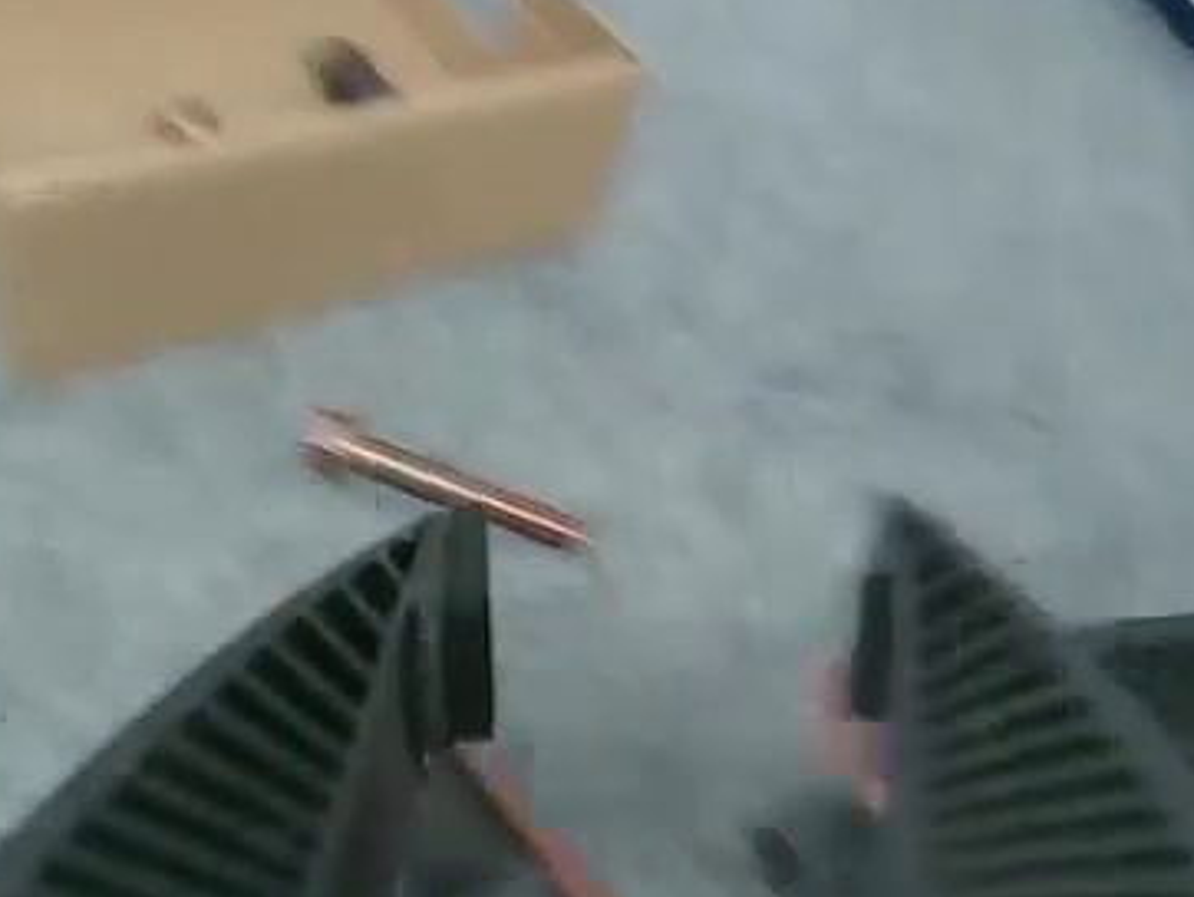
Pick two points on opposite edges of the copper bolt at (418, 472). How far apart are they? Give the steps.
Real size ≈ 7.7 cm
Endpoints: (304, 434), (586, 528)
Size in the image = √((586 - 304)² + (528 - 434)²) = 297 px
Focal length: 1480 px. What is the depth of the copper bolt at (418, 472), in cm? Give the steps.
Depth = focal length · real size / size in the image = 1480 · 7.7 / 297 = 38.4 cm
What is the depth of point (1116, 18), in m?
0.680
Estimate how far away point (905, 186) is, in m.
0.543
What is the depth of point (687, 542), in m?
0.401
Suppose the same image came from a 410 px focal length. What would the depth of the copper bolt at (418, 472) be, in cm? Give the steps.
Depth = focal length · real size / size in the image = 410 · 7.7 / 297 = 10.6 cm
